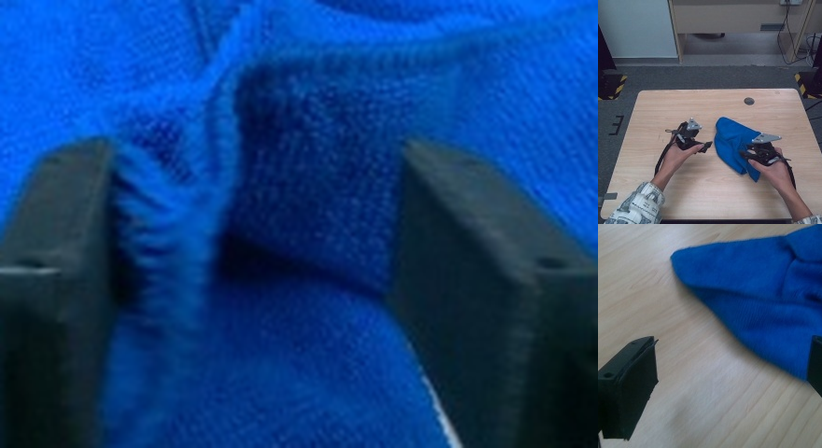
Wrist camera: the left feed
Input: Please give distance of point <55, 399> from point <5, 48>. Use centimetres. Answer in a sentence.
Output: The segment joining point <55, 399> and point <5, 48> has a length of 11.5 centimetres.
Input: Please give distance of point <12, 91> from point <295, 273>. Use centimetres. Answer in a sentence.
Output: The segment joining point <12, 91> and point <295, 273> has a length of 7.2 centimetres.
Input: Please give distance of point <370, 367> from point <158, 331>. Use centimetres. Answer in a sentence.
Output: The segment joining point <370, 367> and point <158, 331> has a length of 3.9 centimetres.
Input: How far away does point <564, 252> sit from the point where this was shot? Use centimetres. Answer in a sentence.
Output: Point <564, 252> sits 7.8 centimetres from the camera.
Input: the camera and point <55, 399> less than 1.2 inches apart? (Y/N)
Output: N
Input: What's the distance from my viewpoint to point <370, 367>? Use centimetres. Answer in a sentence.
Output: Looking through the camera, point <370, 367> is about 12.3 centimetres away.
